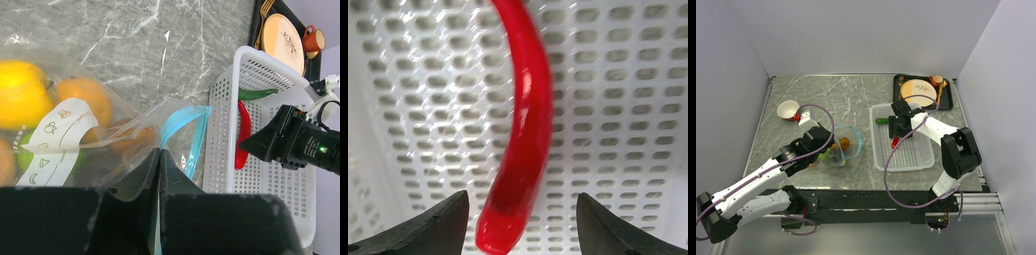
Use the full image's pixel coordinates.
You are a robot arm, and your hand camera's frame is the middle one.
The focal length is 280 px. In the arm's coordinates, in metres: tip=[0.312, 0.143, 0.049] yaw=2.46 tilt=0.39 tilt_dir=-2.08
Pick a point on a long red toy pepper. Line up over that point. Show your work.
Long red toy pepper: pixel (529, 115)
Going straight down, the gripper lands at: (521, 193)
Offset right in the picture ≈ 0.004 m
Offset up in the picture ≈ 0.042 m
Picture right, in the arm's axes = (cos(yaw), sin(yaw)) = (cos(2.46), sin(2.46)) = (-0.777, 0.630)
Picture up, in the arm's axes = (-sin(yaw), cos(yaw)) = (-0.630, -0.777)
Move = offset right * picture right + offset up * picture up = 0.004 * (-0.777, 0.630) + 0.042 * (-0.630, -0.777) = (-0.030, -0.030) m
Target = tip + move = (0.312, 0.143) + (-0.030, -0.030) = (0.282, 0.113) m
Distance to move = sqrt((-0.030)^2 + (-0.030)^2) = 0.042 m
Lined up before moving (within 0.02 m)? 0.042 >= 0.02, so no
